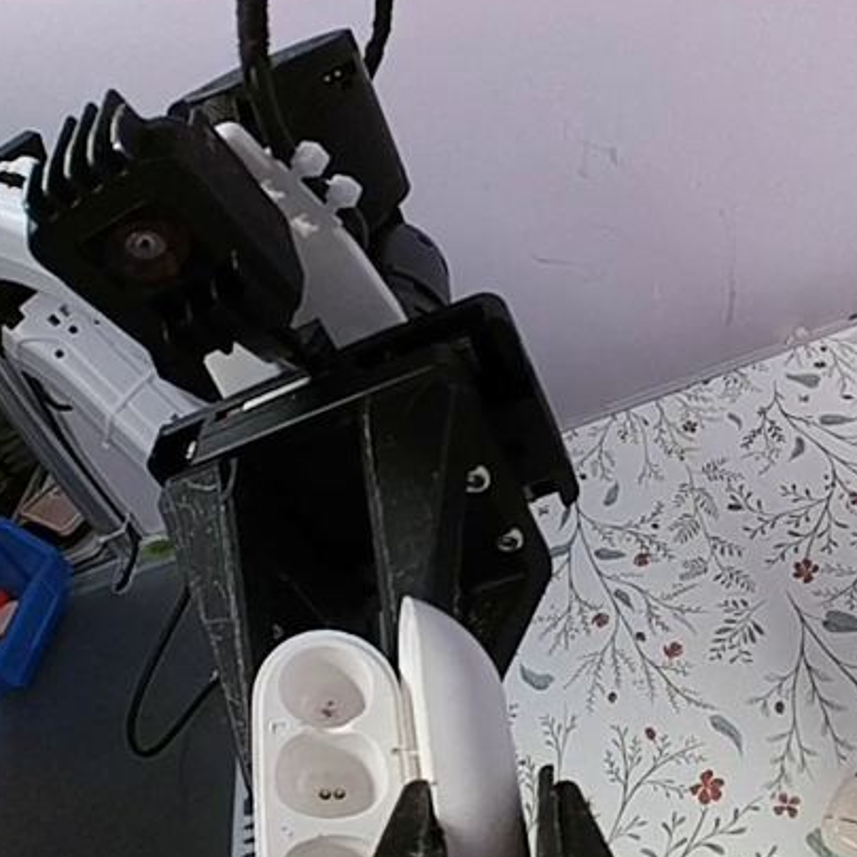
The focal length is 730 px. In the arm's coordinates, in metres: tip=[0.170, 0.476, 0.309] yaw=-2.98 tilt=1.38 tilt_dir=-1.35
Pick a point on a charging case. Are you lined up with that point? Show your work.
Charging case: at (342, 730)
Where the gripper would land if it went straight down: (493, 811)
Gap right in the picture ≈ -0.019 m
Gap up in the picture ≈ 0.009 m
Picture right, in the arm's axes = (cos(yaw), sin(yaw)) = (cos(-2.98), sin(-2.98)) = (-0.987, -0.161)
Picture up, in the arm's axes = (-sin(yaw), cos(yaw)) = (0.161, -0.987)
Move = gap right · picture right + gap up · picture up = -0.019 · (-0.987, -0.161) + 0.009 · (0.161, -0.987) = (0.020, -0.006) m
New position = tip + move = (0.170, 0.476) + (0.020, -0.006) = (0.190, 0.470) m
Distance to move = √(0.020² + (-0.006)²) = 0.021 m
Lined up (within 0.02 m)? 0.021 ≥ 0.02, so no
